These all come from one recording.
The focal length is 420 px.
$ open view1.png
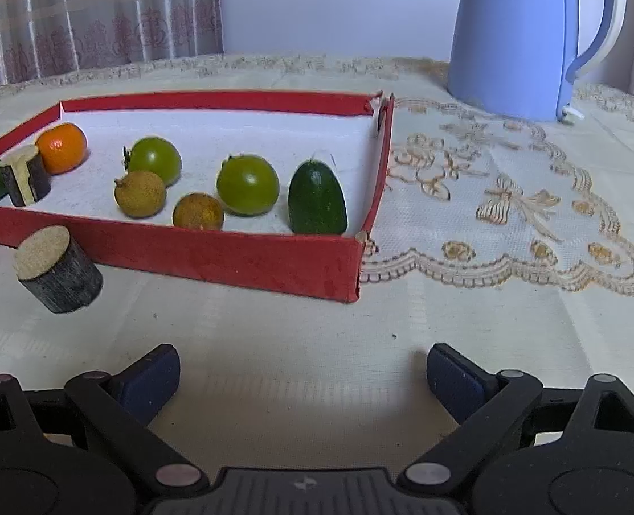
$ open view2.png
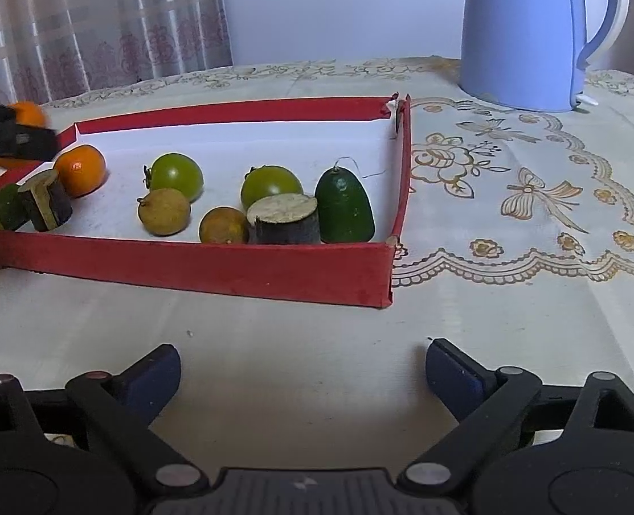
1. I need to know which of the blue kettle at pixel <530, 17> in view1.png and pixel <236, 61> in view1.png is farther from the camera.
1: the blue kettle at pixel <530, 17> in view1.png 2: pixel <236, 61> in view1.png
2
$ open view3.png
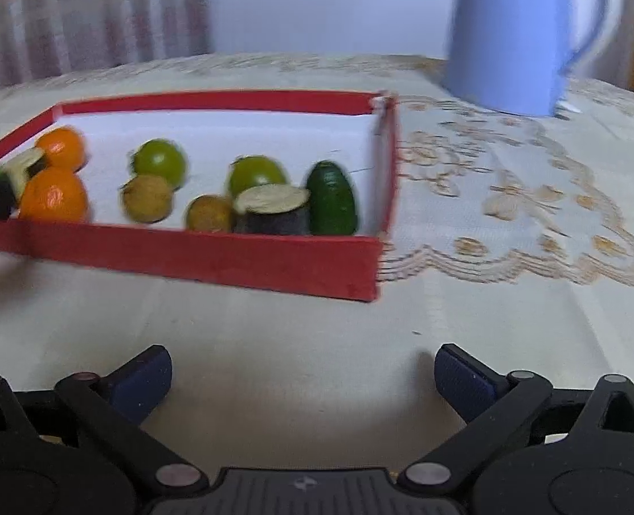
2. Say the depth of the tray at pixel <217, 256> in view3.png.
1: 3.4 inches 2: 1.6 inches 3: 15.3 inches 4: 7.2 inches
4
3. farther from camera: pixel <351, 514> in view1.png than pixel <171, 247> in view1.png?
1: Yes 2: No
2
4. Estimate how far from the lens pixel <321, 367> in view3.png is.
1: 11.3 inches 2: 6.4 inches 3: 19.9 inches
2
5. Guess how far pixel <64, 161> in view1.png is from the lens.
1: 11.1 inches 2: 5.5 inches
1
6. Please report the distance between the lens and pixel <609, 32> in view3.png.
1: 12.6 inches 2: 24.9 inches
1
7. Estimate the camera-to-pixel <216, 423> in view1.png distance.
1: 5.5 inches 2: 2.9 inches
1
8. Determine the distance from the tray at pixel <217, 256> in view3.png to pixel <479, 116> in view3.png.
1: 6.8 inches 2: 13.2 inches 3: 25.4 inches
2
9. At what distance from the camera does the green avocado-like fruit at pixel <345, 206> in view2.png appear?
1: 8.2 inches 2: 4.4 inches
1
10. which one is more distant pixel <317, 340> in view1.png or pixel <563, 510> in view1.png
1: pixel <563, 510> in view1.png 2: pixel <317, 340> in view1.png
2
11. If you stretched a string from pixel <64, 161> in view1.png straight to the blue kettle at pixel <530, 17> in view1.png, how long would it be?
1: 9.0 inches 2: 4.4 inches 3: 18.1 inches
3
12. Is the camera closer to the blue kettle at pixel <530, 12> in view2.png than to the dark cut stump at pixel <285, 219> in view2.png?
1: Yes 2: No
2
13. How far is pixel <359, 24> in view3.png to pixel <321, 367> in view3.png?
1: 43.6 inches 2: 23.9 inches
1
